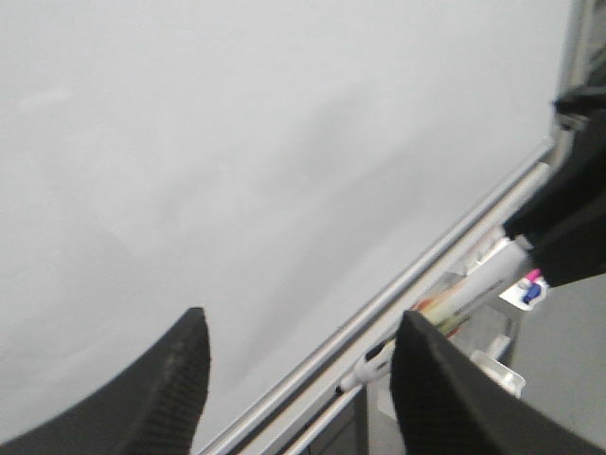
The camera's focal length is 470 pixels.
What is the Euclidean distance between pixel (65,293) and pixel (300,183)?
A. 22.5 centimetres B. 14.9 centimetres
B.
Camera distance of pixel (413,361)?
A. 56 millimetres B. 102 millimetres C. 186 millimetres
B.
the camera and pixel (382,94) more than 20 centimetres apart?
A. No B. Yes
B.
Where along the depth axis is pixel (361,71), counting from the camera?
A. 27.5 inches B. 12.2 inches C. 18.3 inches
B.
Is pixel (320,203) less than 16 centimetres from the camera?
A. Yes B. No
B.
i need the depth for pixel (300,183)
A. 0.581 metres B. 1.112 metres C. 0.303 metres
C.
